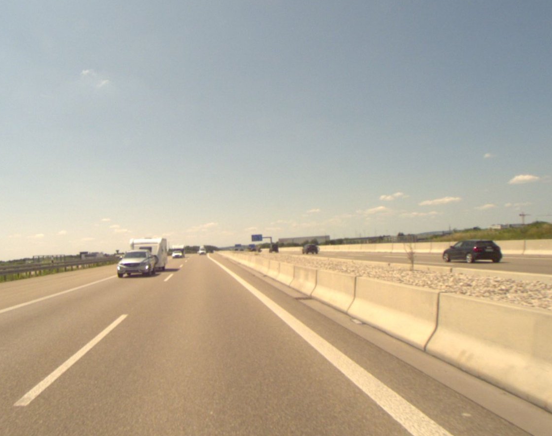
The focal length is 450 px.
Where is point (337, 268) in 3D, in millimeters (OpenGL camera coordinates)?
(1896, -1732, -15415)

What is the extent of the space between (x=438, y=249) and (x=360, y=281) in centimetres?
4116

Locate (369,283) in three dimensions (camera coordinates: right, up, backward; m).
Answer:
(1.97, -1.49, -10.37)

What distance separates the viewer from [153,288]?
18.3 meters

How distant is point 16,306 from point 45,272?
64.1 feet

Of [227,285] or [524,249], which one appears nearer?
[227,285]

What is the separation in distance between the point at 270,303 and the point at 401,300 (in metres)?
5.58

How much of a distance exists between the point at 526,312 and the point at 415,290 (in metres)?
2.65

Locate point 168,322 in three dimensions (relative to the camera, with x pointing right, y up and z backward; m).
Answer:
(-2.53, -2.39, -9.81)

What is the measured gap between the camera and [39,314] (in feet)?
36.2

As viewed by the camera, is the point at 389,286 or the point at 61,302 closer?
the point at 389,286

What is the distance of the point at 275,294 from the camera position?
1488 centimetres

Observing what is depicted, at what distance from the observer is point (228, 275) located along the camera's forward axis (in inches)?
951

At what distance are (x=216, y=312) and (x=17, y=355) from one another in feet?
16.8

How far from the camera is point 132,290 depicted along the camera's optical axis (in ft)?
58.6

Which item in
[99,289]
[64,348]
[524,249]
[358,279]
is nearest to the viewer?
[64,348]

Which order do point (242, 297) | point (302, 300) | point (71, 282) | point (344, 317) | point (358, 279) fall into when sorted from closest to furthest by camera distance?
1. point (344, 317)
2. point (358, 279)
3. point (302, 300)
4. point (242, 297)
5. point (71, 282)

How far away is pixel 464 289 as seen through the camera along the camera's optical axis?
27.9ft

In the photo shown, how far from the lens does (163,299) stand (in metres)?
14.3

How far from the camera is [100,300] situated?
1410cm

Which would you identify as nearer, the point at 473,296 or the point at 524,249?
the point at 473,296

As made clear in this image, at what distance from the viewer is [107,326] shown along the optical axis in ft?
30.1

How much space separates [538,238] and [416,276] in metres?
29.1
